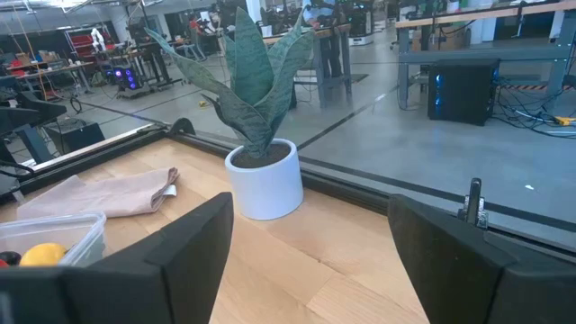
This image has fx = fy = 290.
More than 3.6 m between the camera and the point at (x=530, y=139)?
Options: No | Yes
No
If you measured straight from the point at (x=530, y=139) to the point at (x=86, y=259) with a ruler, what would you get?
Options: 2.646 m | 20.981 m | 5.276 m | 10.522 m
2.646 m
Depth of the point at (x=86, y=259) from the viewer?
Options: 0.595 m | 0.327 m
0.327 m
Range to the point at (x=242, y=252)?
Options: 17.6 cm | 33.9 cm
33.9 cm
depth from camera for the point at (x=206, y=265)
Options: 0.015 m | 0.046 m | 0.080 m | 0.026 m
0.080 m
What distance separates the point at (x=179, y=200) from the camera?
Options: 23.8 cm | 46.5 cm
46.5 cm
